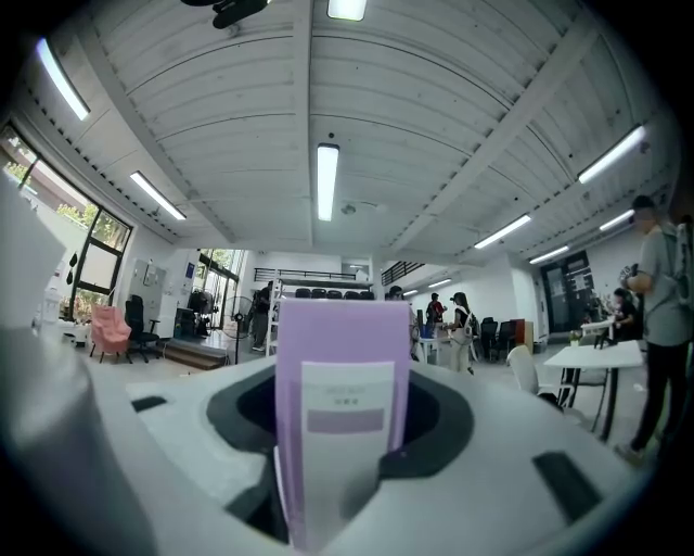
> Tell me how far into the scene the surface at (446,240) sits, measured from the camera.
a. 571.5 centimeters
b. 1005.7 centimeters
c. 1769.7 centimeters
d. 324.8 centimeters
d
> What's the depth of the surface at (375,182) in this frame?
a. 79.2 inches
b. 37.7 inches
a
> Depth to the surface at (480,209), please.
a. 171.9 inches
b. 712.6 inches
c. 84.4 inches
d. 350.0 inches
c
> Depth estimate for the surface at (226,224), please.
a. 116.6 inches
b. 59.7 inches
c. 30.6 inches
a
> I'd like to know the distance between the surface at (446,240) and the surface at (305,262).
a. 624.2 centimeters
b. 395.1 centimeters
b
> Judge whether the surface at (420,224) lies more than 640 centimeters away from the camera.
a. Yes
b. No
b
